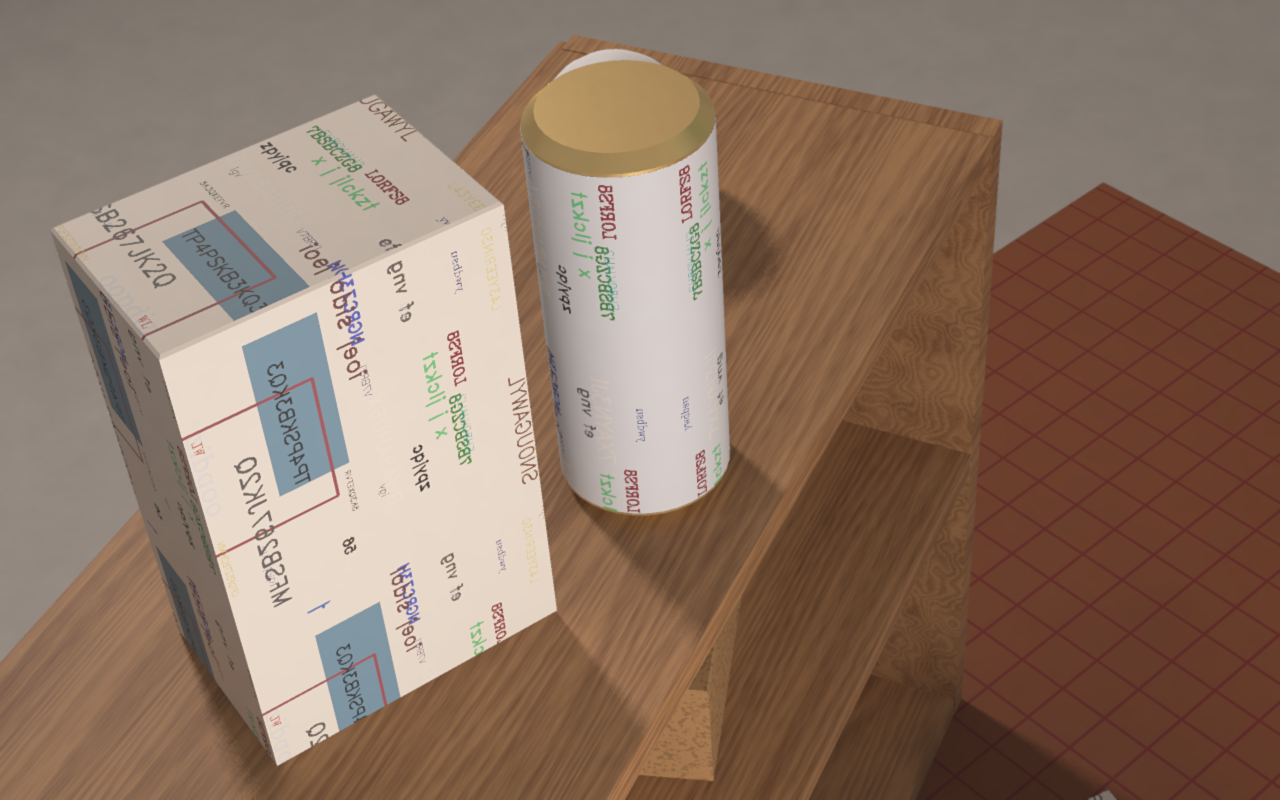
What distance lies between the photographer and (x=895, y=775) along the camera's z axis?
0.934 m

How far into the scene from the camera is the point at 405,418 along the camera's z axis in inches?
19.85

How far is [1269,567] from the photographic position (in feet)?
3.387

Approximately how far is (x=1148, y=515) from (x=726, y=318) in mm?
465

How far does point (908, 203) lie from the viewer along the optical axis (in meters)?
0.721

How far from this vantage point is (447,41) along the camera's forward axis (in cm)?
279.3

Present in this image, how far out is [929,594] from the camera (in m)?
0.926

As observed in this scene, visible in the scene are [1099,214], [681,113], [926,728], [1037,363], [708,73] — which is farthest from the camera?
[1099,214]

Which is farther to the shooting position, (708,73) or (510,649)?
(708,73)

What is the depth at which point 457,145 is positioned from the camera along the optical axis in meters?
2.599

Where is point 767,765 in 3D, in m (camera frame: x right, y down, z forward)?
(0.047, 0.136, 0.740)

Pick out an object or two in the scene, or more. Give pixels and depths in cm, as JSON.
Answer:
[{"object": "can", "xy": [631, 282], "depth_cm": 54.5}]

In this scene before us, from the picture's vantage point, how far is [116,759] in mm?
552

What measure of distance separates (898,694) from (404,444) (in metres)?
0.515

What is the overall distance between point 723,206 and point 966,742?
35.5cm

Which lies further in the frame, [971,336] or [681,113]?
[971,336]

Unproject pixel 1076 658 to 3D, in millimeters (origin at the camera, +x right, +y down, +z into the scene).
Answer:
(218, 129, 995)

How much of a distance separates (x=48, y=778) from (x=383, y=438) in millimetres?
143
